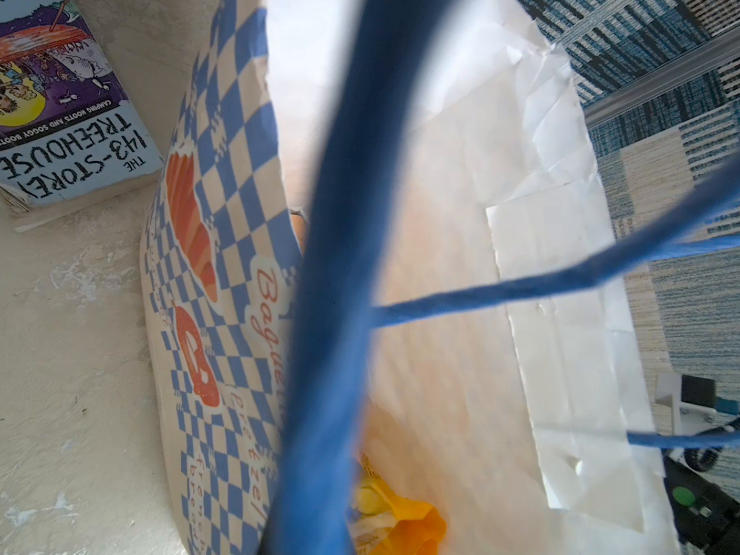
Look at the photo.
book (x, y): 39,96
estimated depth of the spot at pixel 86,502: 23.7 cm.
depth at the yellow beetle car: Not in the image.
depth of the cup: Cup not found.
the spot at pixel 555,8 depth (from camera): 59.0 cm.
